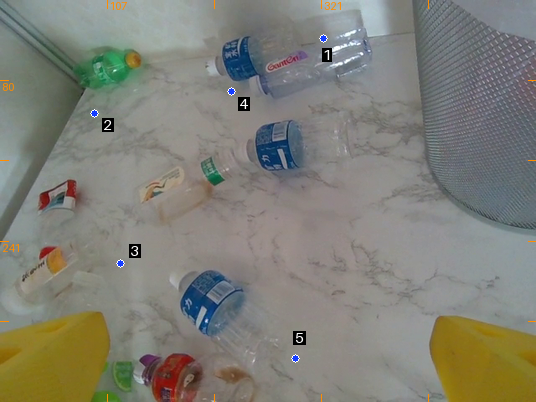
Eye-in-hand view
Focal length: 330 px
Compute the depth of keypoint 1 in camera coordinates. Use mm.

528 millimetres

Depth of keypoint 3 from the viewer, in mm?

517 millimetres

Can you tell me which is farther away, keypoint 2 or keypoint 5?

keypoint 2

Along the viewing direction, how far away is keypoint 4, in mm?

580 millimetres

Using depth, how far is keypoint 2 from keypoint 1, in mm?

517 millimetres

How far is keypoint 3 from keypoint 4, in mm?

343 millimetres

